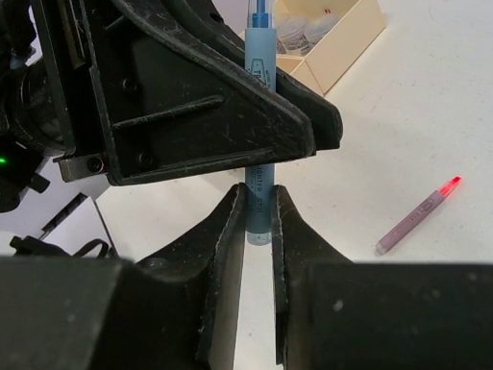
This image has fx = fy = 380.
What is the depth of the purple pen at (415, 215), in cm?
37.0
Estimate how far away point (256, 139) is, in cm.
12.3
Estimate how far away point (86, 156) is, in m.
0.15
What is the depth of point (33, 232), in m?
0.71
